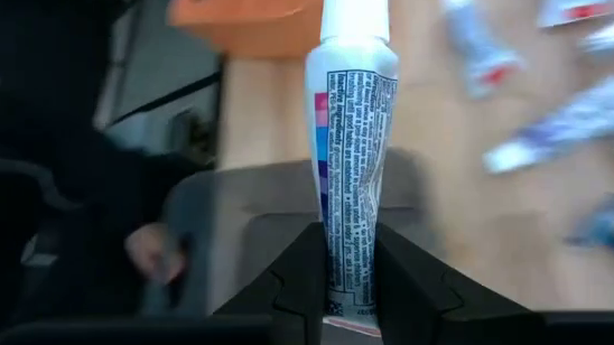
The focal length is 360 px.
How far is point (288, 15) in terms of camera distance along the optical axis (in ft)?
1.013

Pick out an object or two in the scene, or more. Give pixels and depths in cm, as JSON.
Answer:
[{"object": "small tube", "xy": [352, 183], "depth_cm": 8.7}]

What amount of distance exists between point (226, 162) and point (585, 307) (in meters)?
0.320

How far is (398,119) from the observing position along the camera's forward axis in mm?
301

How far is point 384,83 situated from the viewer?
0.090 metres

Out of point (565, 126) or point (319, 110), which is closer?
point (319, 110)

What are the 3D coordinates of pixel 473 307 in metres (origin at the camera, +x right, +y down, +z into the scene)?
(0.027, 0.022, 0.057)

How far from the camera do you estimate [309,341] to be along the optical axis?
64 mm

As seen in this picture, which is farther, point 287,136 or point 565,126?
point 287,136

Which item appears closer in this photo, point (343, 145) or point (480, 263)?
point (343, 145)

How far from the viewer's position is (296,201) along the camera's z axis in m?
0.293

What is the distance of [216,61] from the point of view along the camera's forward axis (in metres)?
0.462

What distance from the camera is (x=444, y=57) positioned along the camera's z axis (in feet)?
0.985

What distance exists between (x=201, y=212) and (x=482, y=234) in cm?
20.9

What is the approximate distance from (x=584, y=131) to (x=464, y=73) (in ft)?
0.315

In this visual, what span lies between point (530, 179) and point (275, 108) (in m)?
0.244

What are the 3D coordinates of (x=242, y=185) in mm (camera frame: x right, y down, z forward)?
(-50, 10, 286)

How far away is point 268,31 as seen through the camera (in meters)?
0.345
